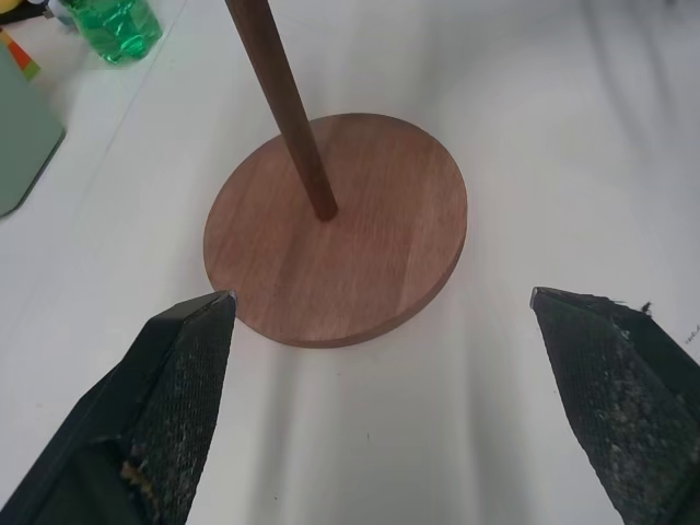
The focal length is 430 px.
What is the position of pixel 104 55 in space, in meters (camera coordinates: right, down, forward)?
(-0.208, -0.178, 0.360)

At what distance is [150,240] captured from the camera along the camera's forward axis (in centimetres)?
25.4

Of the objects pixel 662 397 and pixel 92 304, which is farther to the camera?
pixel 92 304

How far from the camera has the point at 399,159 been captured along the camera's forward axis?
22.5 centimetres

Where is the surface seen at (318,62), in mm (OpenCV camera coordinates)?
(-22, -140, 297)

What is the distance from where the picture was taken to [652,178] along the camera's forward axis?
199 millimetres

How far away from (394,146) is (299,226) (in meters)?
0.07

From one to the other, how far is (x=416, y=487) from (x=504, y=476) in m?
0.03

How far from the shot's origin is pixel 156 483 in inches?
2.51

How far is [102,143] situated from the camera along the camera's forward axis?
0.31 metres

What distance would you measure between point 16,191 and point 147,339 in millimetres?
310

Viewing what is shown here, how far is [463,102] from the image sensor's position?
0.25 meters

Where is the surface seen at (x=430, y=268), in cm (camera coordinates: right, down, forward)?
(3.5, 0.2, 19.2)

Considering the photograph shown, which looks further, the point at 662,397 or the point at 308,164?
the point at 308,164

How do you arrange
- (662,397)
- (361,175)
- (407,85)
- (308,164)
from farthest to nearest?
(407,85) → (361,175) → (308,164) → (662,397)

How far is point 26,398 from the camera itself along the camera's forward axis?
0.712ft

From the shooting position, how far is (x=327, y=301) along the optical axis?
0.20 meters

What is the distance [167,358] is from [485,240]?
166mm

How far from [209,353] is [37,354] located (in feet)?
0.66

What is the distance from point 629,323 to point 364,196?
15.8cm

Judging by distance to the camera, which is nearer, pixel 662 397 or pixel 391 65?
pixel 662 397

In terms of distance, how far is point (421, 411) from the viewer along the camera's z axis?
6.83 inches

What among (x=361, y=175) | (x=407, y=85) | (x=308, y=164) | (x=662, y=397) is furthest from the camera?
(x=407, y=85)
